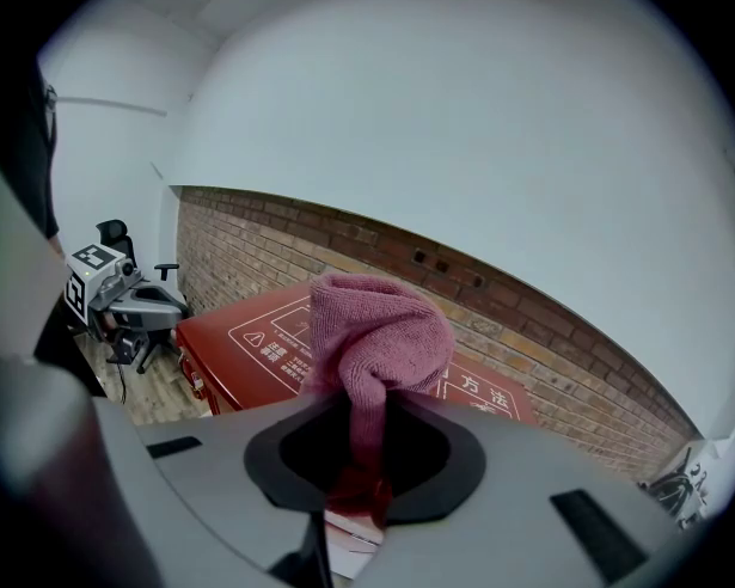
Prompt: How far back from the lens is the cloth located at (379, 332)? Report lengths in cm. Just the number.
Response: 8.8

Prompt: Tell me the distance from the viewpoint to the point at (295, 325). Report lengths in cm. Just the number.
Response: 18.4

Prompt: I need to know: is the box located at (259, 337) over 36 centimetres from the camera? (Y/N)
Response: N.

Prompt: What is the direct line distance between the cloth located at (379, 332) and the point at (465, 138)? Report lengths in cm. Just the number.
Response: 52.2

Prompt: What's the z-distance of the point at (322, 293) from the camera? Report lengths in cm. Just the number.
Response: 9.2

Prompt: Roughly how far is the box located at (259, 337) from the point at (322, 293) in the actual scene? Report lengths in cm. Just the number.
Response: 10.6

